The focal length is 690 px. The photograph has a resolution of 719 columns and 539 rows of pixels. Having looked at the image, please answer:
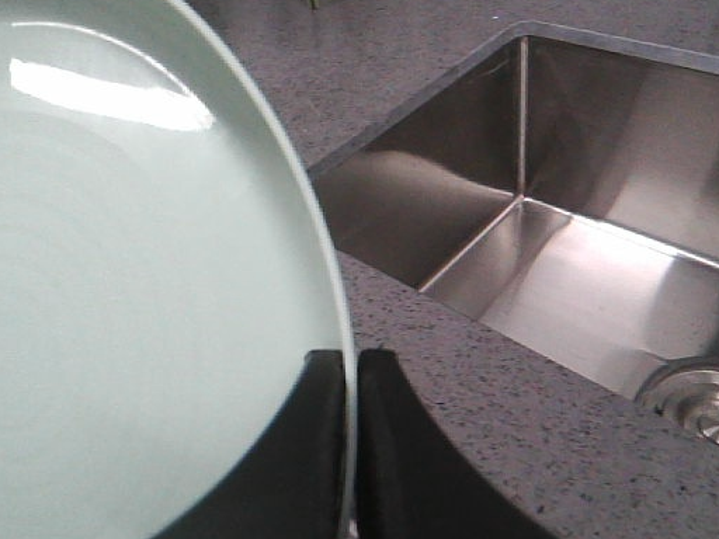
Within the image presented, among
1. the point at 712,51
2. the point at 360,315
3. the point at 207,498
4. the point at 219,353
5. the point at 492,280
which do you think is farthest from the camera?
the point at 492,280

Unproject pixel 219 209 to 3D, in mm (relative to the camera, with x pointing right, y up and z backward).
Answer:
(-29, 12, -143)

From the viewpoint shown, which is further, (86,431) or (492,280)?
(492,280)

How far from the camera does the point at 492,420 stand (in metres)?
0.297

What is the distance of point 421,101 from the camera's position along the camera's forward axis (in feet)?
1.849

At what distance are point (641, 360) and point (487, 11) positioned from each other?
362 millimetres

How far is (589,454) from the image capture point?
28.2 centimetres

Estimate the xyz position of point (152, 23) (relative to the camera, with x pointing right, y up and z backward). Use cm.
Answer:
(-4.2, 5.0, -13.8)

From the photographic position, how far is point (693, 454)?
0.279 metres

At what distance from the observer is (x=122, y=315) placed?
148 mm

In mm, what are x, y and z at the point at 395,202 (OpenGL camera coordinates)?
(31, 58, -602)

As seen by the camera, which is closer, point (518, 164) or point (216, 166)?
point (216, 166)

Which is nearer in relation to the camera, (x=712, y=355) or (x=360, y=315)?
(x=360, y=315)

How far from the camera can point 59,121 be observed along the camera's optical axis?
0.152 meters

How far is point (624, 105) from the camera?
2.011 feet

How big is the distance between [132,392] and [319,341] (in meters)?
0.074

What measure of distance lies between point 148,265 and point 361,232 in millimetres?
435

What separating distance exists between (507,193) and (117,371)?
2.129 ft

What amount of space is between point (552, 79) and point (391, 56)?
15.4 cm

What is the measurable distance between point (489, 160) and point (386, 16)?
0.186m

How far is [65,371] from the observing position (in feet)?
0.497

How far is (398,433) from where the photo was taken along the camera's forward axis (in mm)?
80

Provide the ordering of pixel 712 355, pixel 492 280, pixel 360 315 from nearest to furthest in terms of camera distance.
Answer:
pixel 360 315 → pixel 712 355 → pixel 492 280
